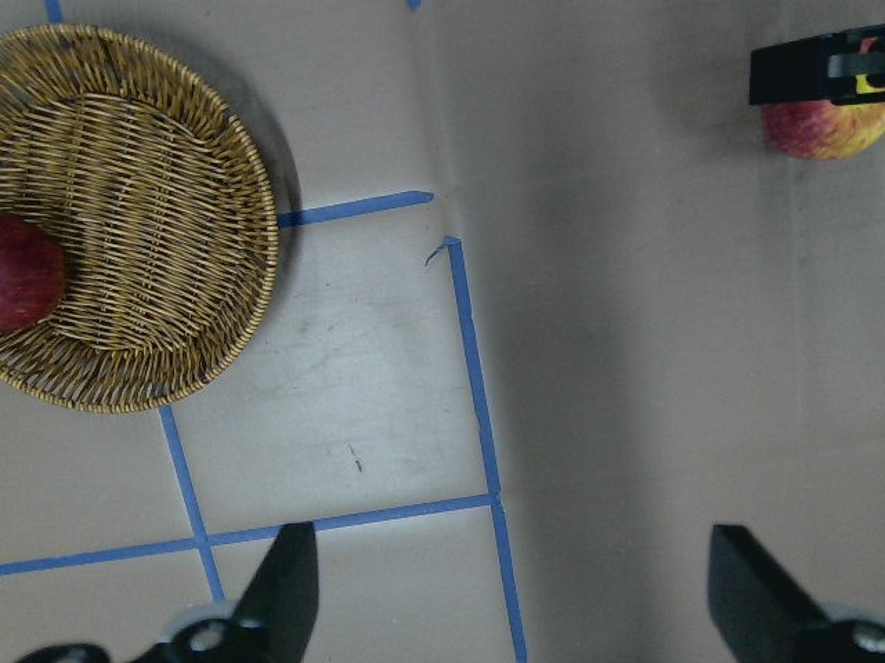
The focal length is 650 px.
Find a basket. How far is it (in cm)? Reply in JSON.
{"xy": [127, 158], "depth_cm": 42.9}
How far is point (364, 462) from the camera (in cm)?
49.1
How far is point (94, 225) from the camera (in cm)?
44.2
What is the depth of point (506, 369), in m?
0.473
